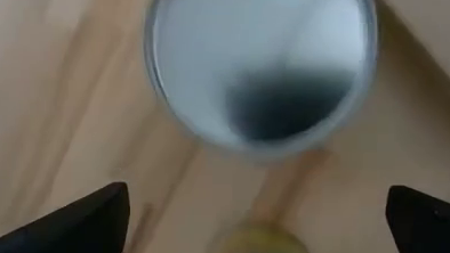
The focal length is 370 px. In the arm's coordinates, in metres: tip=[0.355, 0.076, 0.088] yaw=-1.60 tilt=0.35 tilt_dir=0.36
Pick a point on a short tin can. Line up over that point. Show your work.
Short tin can: at (260, 41)
Where the gripper would land: (276, 171)
Offset right in the picture ≈ -0.001 m
Offset up in the picture ≈ 0.048 m
Picture right, in the arm's axes = (cos(yaw), sin(yaw)) = (cos(-1.60), sin(-1.60)) = (-0.029, -1.000)
Picture up, in the arm's axes = (-sin(yaw), cos(yaw)) = (1.000, -0.029)
Move = offset right × picture right + offset up × picture up = -0.001 × (-0.029, -1.000) + 0.048 × (1.000, -0.029) = (0.048, 0.000) m
New position = tip + move = (0.355, 0.076) + (0.048, 0.000) = (0.403, 0.076) m
Length of the move = √(0.048² + 0.000²) = 0.048 m
Lined up to begin with (within 0.02 m)? 0.048 ≥ 0.02, so no
